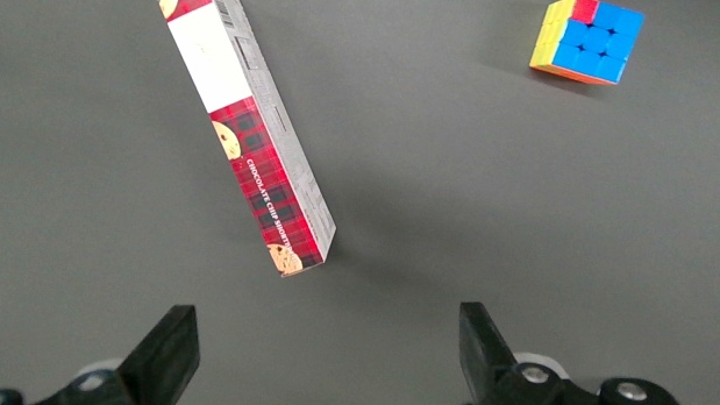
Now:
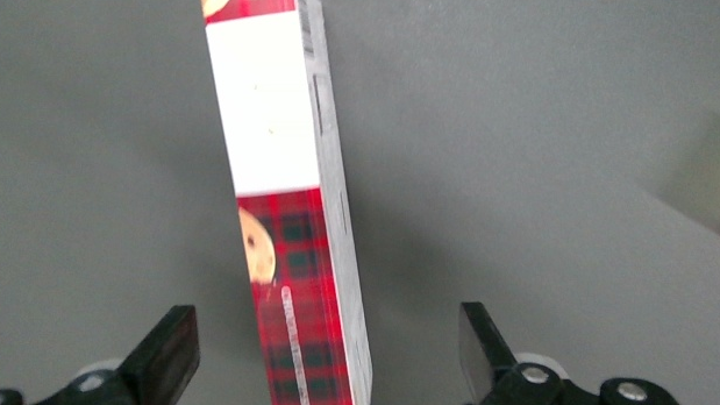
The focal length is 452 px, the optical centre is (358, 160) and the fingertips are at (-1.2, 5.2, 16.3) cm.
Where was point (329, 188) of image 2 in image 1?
[262, 100]
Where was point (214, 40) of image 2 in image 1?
[174, 29]
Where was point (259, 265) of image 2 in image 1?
[231, 150]
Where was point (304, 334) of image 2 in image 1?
[266, 183]
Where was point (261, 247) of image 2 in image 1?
[229, 138]
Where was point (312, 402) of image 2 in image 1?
[282, 224]
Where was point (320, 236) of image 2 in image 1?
[260, 123]
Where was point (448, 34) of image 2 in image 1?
out of view
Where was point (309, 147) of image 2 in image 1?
[239, 73]
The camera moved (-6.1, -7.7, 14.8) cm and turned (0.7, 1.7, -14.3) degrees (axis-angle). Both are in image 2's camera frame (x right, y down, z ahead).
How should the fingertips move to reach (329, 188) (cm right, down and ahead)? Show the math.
Same point in image 1: (262, 100)
Lens distortion: small
Without the rotation = (262, 100) rotated by (-0.7, -1.7, 14.3) degrees = (265, 82)
Parallax in y = 82 - 188 = -106 px
Pixels from centre = 82 - 160 = -78 px
Depth = (focal length * move down - pixels from centre * move ahead) / parallax = (452 * (-7.7) - (-78) * 14.8) / (-106) = (-3480.4 - (-1154.4)) / (-106) = -2326 / (-106) = 21.9 cm
Right of the camera = (x - centre x) * depth / focal length = (329 - 358) * 21.9 / 452 = -1.4 cm
Down from the camera = (y - centre y) * depth / focal length = (188 - 160) * 21.9 / 452 = 1.4 cm
From the fingertips = (right, down, depth) - fingertips = (-1.4, 1.4, 21.9) - (-1.2, 5.2, 16.3) = (-0.2, -3.8, 5.6) cm
Between the fingers? no
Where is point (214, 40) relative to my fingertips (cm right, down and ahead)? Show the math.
Same point in image 1: (174, 29)
Lens distortion: small
Without the rotation = (174, 29) rotated by (-0.7, -1.7, 14.3) degrees = (197, -10)
Parallax in y = -10 - 40 = -50 px
Pixels from centre = -10 - 160 = -170 px
Depth = (focal length * move down - pixels from centre * move ahead) / parallax = (452 * (-7.7) - (-170) * 14.8) / (-50) = (-3480.4 - (-2516)) / (-50) = -964.4 / (-50) = 19.3 cm
Right of the camera = (x - centre x) * depth / focal length = (214 - 358) * 19.3 / 452 = -6.1 cm
Down from the camera = (y - centre y) * depth / focal length = (40 - 160) * 19.3 / 452 = -5.1 cm
From the fingertips = (right, down, depth) - fingertips = (-6.1, -5.1, 19.3) - (-1.2, 5.2, 16.3) = (-4.9, -10.3, 3.0) cm
Between the fingers? no
